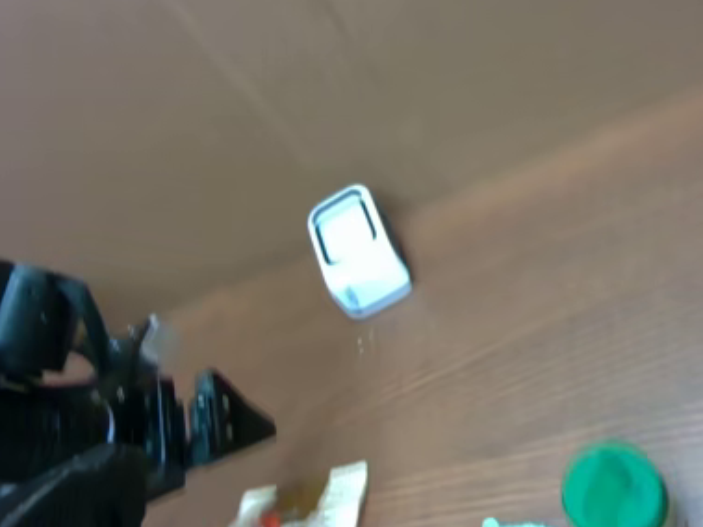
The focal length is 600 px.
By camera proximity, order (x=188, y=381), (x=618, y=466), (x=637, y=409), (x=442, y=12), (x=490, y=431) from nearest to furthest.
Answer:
(x=618, y=466), (x=637, y=409), (x=490, y=431), (x=442, y=12), (x=188, y=381)

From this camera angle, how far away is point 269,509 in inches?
24.76

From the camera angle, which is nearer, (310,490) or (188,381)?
(310,490)

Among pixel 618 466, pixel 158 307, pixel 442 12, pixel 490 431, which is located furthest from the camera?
pixel 158 307

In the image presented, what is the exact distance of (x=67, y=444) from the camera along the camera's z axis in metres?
0.395

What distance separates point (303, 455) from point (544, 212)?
376 mm

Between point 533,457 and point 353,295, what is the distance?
0.293 metres

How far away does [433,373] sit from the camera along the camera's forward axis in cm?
61.9

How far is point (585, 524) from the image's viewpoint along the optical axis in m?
0.365

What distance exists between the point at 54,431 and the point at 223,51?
1.457ft

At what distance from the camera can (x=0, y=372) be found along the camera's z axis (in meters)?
0.371

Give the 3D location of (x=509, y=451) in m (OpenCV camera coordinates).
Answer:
(0.139, 0.165, 0.516)

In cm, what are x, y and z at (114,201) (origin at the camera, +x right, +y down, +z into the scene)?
(-31.8, -8.5, 86.9)

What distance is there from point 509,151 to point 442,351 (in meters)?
0.276

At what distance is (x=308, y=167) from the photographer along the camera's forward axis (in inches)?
31.12

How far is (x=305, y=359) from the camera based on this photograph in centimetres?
74.8

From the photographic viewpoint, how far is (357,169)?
784 millimetres

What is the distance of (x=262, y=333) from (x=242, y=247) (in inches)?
5.89

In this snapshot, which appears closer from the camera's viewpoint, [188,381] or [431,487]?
[431,487]

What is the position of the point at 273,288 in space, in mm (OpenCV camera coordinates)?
(-106, 35, 880)

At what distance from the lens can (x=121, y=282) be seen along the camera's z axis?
1.002 m

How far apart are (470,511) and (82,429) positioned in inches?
12.08

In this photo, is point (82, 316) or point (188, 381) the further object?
point (188, 381)
